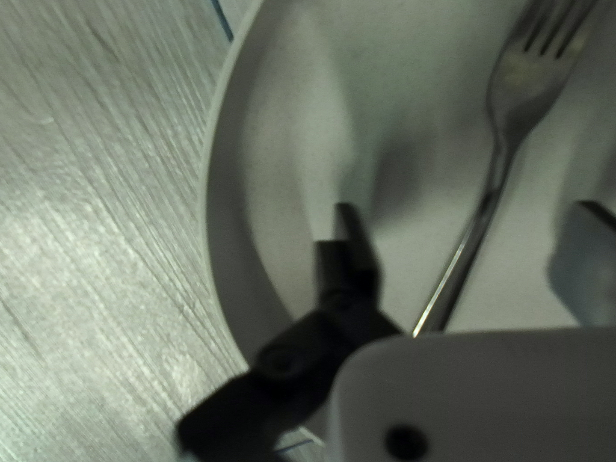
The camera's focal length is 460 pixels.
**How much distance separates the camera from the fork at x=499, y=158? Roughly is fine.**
about 16 cm

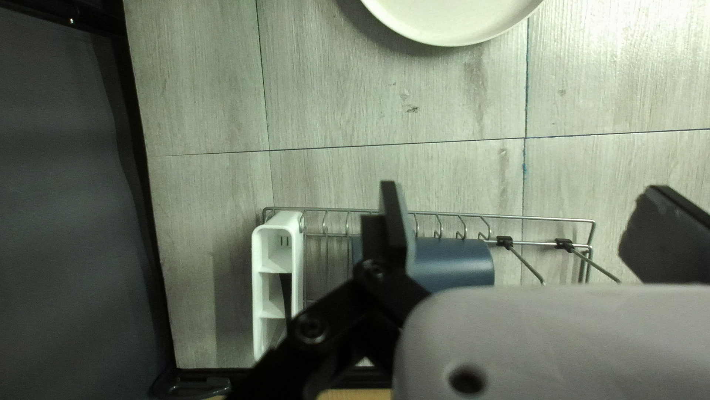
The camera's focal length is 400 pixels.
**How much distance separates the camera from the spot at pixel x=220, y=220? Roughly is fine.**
about 51 cm

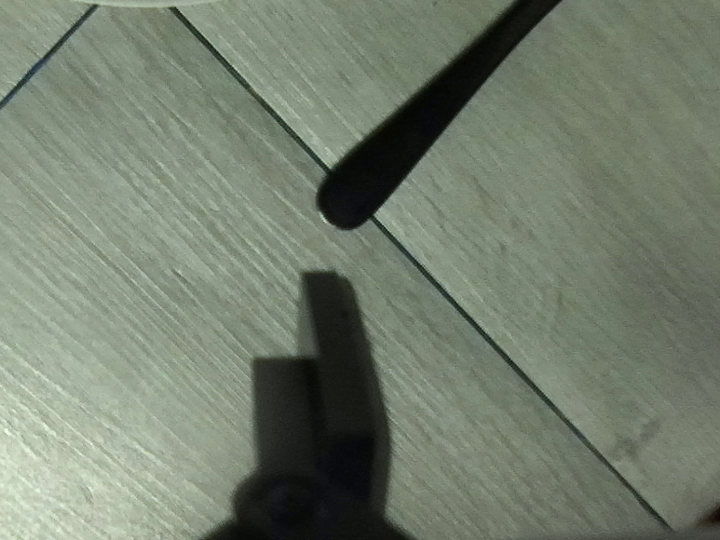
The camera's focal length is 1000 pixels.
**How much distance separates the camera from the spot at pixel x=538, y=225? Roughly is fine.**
about 37 cm

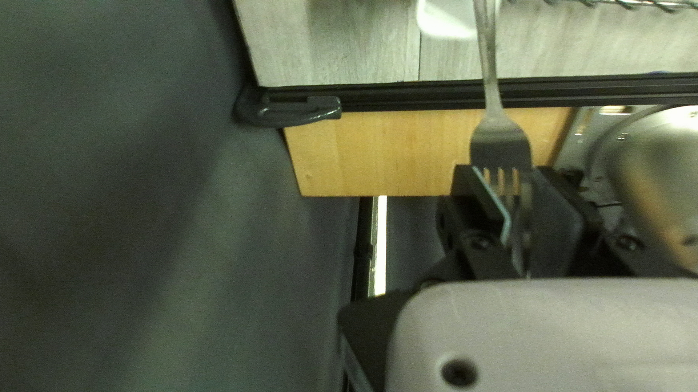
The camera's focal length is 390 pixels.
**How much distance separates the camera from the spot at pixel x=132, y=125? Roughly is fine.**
about 24 cm

